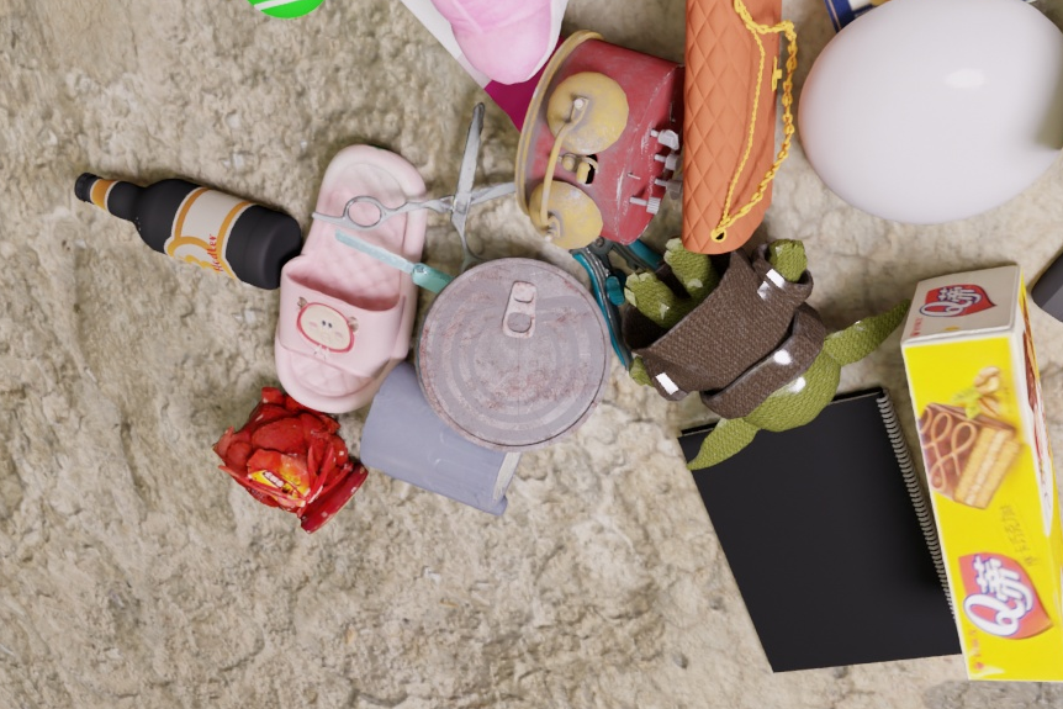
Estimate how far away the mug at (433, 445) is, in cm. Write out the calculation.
Opposite edges: (370, 407), (516, 467)
Real size parallel to the image plane ≈ 11.9 cm
Size in the image = √((516 − 370)² + (467 − 407)²) = 158 px
Focal length ≈ 1130 px
Distance = focal length × real size ÷ size in the image = 1130 × 11.9 ÷ 158 = 85.1 cm
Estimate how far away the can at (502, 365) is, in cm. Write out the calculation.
Opposite edges: (416, 354), (610, 354)
Real size parallel to the image plane ≈ 13.2 cm
Size in the image = 610 − 416 = 194 px
Distance = focal length × real size ÷ size in the image = 1130 × 13.2 ÷ 194 = 76.9 cm
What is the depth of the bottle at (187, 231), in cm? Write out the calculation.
Opposite edges: (75, 181), (294, 257)
Real size parallel to the image plane ≈ 17.8 cm
Size in the image = √((294 − 75)² + (257 − 181)²) = 232 px
Distance = focal length × real size ÷ size in the image = 1130 × 17.8 ÷ 232 = 86.7 cm
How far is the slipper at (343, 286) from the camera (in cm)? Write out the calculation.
Opposite edges: (366, 144), (332, 413)
Real size parallel to the image plane ≈ 20.0 cm
Size in the image = √((366 − 332)² + (413 − 144)²) = 271 px
Distance = focal length × real size ÷ size in the image = 1130 × 20.0 ÷ 271 = 83.4 cm
